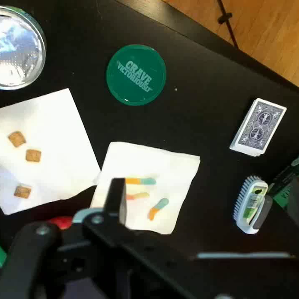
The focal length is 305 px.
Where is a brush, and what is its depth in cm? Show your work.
Pixel: (252, 205)
Edges: (241, 230), (263, 181)
Span in the image = √((263 - 241)² + (230 - 181)²) = 54 px
True span ≈ 10.3 cm
Depth = focal length × true span / span in the image = 305 × 10.3 / 54 = 58.2 cm
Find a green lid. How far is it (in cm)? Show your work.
Pixel: (135, 75)
Edges: (136, 44), (136, 106)
Span in the image = 106 - 44 = 62 px
True span ≈ 8.7 cm
Depth = focal length × true span / span in the image = 305 × 8.7 / 62 = 42.8 cm
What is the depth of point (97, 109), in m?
0.45
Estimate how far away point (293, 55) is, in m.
1.32
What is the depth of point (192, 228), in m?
0.60
